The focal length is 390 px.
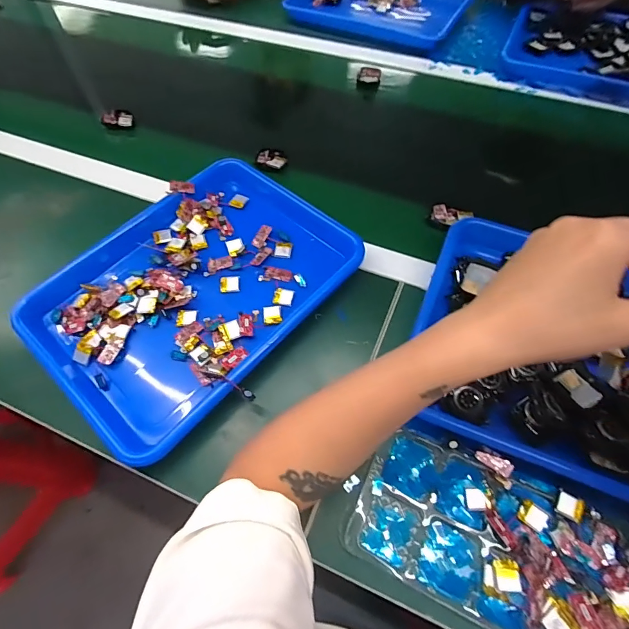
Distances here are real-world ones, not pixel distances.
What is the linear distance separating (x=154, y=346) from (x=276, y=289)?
5.58 inches

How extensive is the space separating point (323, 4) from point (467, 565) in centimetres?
93.5

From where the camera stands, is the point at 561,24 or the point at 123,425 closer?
the point at 123,425

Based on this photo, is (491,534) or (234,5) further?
(234,5)

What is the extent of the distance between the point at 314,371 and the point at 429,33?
655 mm

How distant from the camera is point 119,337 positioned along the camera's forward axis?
0.406m

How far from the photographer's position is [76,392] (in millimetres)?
368

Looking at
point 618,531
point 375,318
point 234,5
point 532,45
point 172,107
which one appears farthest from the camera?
point 172,107

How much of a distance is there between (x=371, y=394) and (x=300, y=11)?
815mm

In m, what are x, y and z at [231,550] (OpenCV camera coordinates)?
(-0.048, 0.136, 0.226)

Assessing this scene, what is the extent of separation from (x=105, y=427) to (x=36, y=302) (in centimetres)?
16.7

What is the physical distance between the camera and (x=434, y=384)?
0.250 meters

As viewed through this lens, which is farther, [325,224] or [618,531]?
[325,224]

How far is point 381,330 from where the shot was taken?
0.419 m

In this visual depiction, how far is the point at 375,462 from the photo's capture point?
1.157ft

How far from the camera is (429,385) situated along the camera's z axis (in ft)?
0.827

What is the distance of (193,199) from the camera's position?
1.614ft

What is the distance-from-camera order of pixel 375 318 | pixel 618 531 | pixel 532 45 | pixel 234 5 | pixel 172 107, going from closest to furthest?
pixel 618 531
pixel 375 318
pixel 532 45
pixel 234 5
pixel 172 107

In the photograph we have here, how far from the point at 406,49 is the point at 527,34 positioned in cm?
19.5

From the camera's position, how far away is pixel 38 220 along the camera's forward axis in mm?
550

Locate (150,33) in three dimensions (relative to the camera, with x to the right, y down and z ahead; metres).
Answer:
(-0.383, -0.653, 0.909)

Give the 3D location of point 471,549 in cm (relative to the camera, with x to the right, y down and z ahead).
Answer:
(12.7, 19.0, 32.1)

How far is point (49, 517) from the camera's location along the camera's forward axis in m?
0.921
